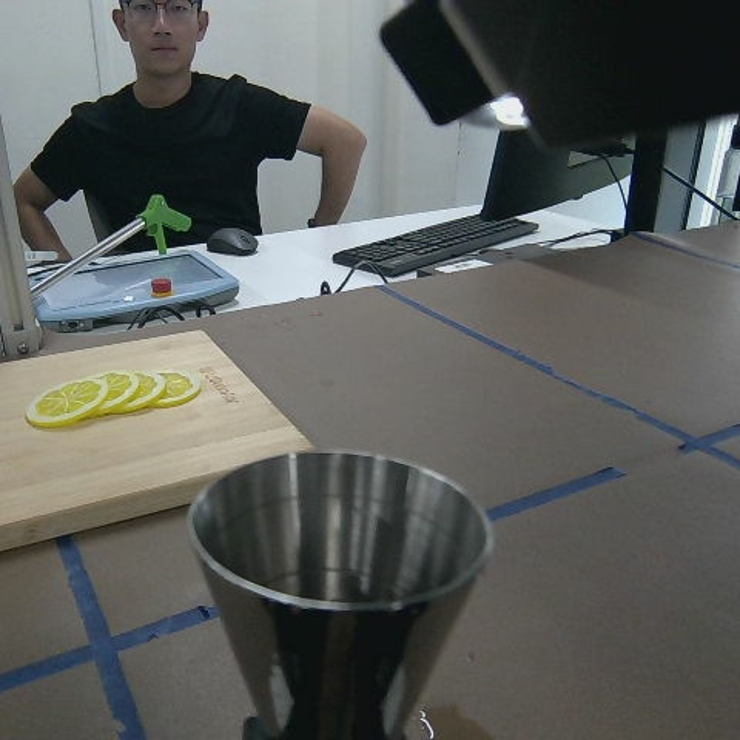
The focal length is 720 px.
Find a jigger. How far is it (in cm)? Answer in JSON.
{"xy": [341, 558], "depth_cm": 14.7}
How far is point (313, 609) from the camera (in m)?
0.10
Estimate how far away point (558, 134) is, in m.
0.09
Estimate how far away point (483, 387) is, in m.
0.56
